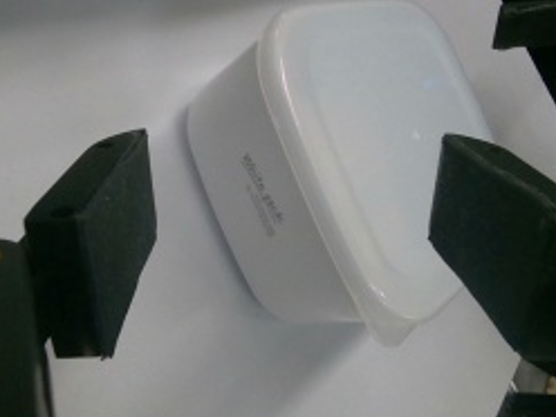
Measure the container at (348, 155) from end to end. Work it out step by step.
Real span ≈ 10.7 cm
Opposite edges: (282, 12), (419, 324)
Span in pixels = √((419 - 282)² + (324 - 12)²) = 341 px
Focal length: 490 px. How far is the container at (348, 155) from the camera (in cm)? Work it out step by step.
Depth = focal length · real span / span in pixels = 490 · 10.7 / 341 = 15.4 cm
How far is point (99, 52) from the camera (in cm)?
18.2
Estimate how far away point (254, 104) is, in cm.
15.3
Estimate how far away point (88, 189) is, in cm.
7.7
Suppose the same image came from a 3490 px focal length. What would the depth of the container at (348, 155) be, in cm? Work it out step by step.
Depth = focal length · real span / span in pixels = 3490 · 10.7 / 341 = 109.5 cm
